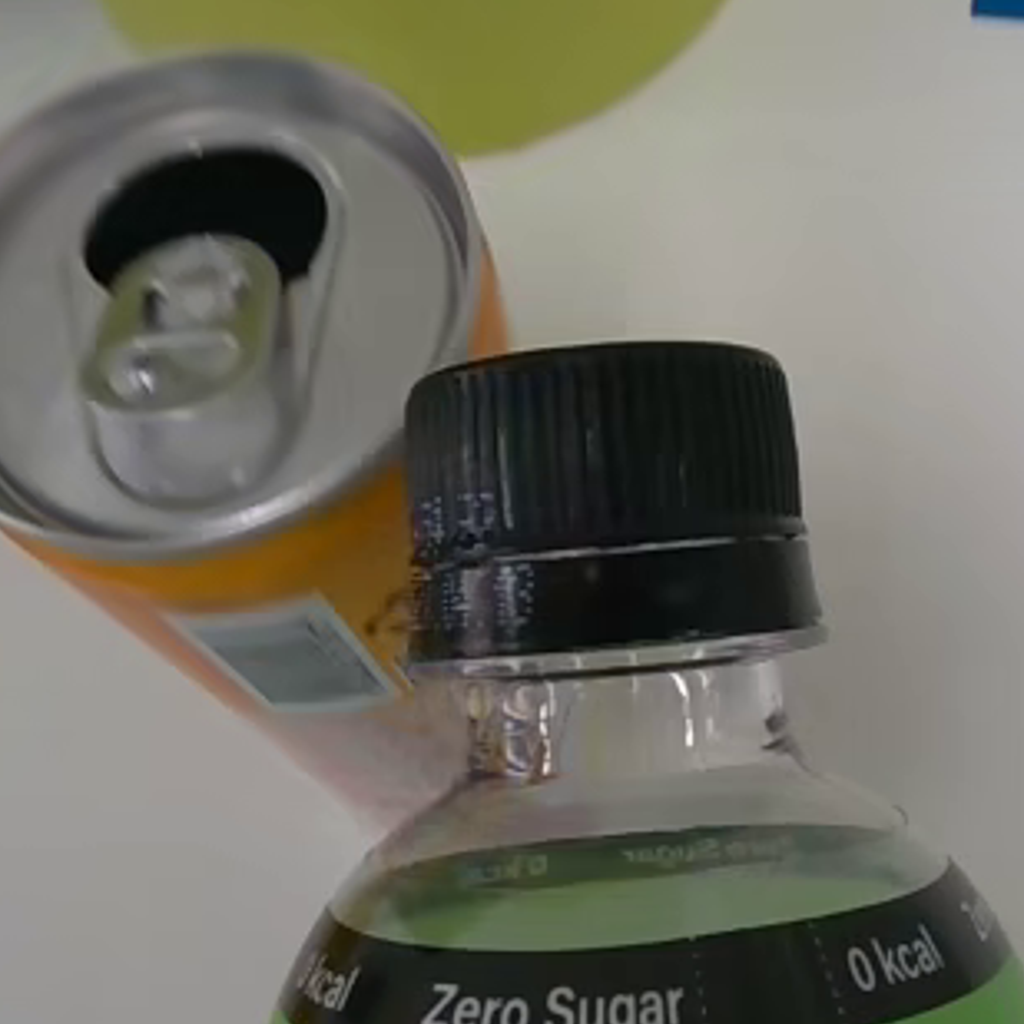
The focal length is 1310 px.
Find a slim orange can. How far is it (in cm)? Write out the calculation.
Location: (197, 352)
Edge pixels: (105, 606), (451, 161)
Apparent span = sqrt((451 - 105)^2 + (606 - 161)^2) = 564 px
Physical span ≈ 5.0 cm
Depth = focal length * physical span / apparent span = 1310 * 5.0 / 564 = 11.6 cm
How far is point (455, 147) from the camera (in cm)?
27.1
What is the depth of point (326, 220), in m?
0.112
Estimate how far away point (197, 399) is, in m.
0.104
